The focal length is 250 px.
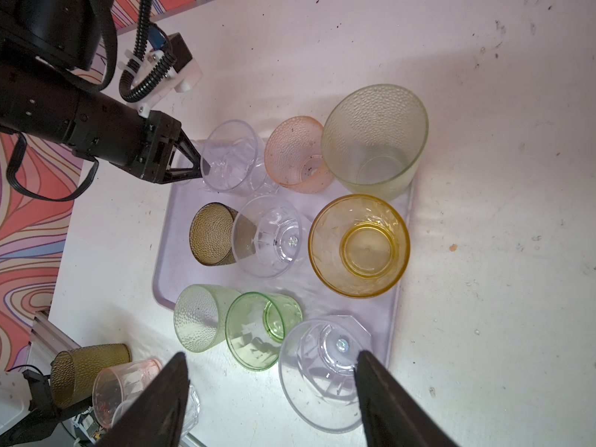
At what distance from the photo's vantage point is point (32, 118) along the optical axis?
0.17 m

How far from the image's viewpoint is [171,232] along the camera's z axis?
1.397ft

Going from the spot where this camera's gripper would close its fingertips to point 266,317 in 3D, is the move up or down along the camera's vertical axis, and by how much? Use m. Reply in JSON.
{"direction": "down", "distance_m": 0.067}

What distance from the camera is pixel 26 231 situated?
536mm

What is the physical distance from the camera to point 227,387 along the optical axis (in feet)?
1.14

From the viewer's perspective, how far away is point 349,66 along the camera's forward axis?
347 mm

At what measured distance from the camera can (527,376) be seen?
0.807ft

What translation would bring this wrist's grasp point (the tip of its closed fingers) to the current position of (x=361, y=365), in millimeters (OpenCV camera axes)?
(35, -3, -1)

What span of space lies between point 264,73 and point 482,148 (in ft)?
1.02

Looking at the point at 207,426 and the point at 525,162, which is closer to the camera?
the point at 525,162

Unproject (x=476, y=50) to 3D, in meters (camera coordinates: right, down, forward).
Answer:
(0.190, -0.176, 0.296)

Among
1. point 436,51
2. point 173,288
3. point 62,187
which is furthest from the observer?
point 62,187

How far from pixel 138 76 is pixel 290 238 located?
242 mm

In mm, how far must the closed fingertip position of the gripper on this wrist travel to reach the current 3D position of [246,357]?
199

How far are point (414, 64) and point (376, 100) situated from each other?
14.5 cm

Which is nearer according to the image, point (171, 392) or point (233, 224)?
point (171, 392)

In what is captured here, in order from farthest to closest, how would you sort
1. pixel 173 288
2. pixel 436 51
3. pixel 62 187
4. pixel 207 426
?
1. pixel 62 187
2. pixel 173 288
3. pixel 207 426
4. pixel 436 51

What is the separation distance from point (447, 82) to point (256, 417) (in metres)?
0.45

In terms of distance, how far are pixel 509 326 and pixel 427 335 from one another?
0.217ft

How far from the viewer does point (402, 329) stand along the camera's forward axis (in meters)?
0.28

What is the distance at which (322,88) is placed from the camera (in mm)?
358

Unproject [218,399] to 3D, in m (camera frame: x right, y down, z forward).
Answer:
(-0.116, 0.238, 0.350)

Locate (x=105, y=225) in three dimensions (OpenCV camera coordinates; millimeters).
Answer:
(-427, 5, 506)

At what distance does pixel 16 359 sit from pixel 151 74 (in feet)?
2.66

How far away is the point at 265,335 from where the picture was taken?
0.32 metres

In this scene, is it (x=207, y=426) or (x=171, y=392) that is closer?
(x=171, y=392)

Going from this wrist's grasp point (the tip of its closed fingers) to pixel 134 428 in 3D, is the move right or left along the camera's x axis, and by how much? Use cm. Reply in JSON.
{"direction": "left", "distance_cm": 2.7}
